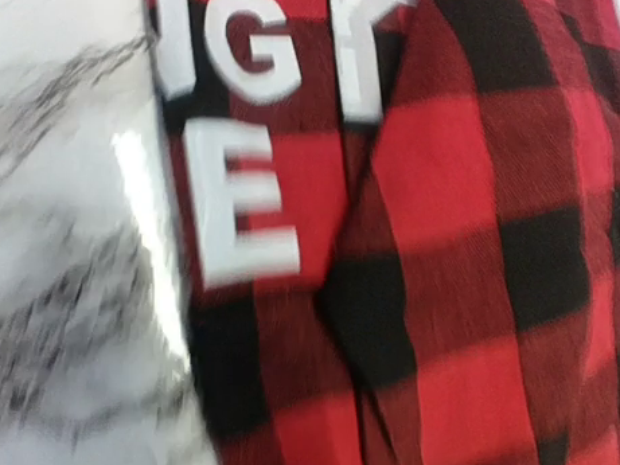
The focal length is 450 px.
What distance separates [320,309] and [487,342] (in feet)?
0.18

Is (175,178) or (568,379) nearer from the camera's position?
(175,178)

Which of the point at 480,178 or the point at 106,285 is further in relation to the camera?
the point at 480,178

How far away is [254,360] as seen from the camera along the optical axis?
0.11 metres

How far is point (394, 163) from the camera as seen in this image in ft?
0.40

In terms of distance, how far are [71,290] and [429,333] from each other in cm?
9.8

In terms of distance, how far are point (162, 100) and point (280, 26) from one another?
3.9cm

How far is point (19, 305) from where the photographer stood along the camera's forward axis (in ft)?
0.31

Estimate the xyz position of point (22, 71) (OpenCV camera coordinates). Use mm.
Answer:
(-76, -45, 100)

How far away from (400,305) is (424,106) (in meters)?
0.06

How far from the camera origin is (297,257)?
118 millimetres

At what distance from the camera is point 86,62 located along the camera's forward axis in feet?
0.35

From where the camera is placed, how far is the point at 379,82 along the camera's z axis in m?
0.13

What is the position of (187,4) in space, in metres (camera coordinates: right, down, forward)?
(-0.033, -0.064, 0.113)

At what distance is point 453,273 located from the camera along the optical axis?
4.96 inches

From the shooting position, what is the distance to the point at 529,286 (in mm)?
134

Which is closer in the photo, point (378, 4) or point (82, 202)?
point (82, 202)

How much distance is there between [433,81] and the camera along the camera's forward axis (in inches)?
5.01

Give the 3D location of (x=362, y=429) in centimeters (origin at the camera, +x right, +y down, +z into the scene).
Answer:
(1.6, 5.6, 12.2)

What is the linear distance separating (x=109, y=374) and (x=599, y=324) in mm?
183

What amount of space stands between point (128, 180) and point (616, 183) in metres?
0.20
